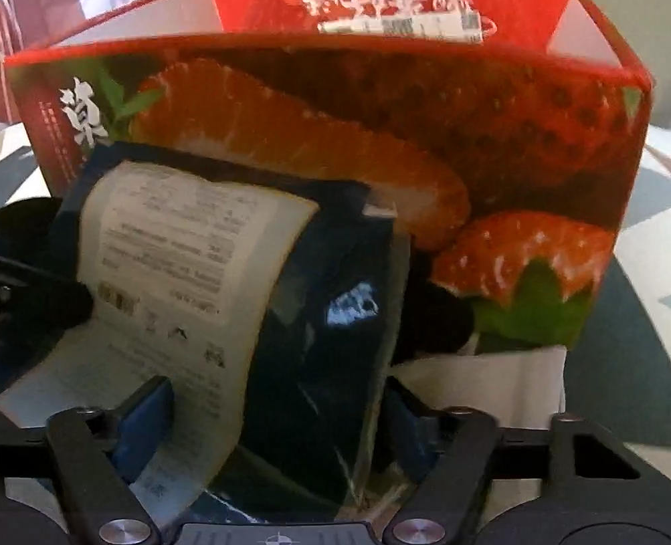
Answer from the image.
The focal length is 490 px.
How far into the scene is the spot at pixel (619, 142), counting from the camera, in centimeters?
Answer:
14.4 centimeters.
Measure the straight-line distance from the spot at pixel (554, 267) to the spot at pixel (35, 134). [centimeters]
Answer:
27.6 centimeters.
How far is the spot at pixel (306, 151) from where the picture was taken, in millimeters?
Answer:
192 millimeters.
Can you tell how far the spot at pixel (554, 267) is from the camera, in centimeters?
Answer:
18.6 centimeters.
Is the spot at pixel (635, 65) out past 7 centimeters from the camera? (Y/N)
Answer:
Y.
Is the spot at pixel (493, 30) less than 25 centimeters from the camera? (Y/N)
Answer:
N.
